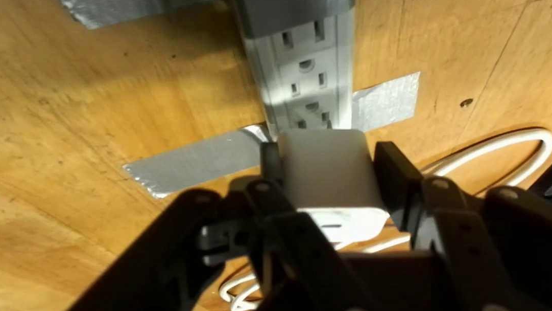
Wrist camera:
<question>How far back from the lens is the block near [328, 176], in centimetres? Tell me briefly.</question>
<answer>Close to 16.2 centimeters.</answer>
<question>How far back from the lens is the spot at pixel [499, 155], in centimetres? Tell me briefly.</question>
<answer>Close to 35.8 centimeters.</answer>
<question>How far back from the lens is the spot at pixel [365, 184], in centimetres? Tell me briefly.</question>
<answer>Close to 16.0 centimeters.</answer>
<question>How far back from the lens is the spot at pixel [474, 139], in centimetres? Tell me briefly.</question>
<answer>Close to 31.9 centimeters.</answer>
